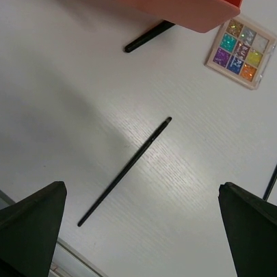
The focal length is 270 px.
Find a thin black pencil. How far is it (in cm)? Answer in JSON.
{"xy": [124, 173], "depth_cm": 30.7}
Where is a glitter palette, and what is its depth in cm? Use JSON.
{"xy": [242, 42], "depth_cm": 32.0}
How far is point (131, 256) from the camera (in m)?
0.320
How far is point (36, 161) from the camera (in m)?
0.289
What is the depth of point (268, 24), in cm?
32.6
